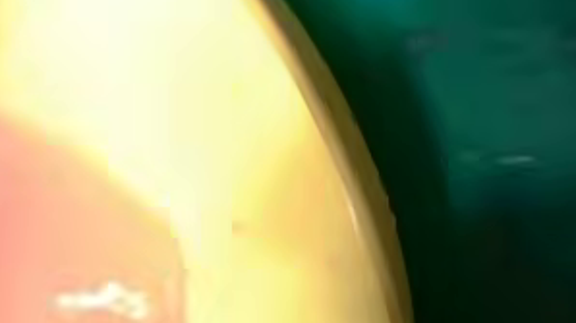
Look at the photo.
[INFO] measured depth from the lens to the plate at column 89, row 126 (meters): 0.116
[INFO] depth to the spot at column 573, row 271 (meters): 0.085
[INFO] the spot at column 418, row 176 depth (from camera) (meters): 0.094
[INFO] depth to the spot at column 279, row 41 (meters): 0.096
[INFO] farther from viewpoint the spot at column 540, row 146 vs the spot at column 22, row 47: spot at column 22, row 47
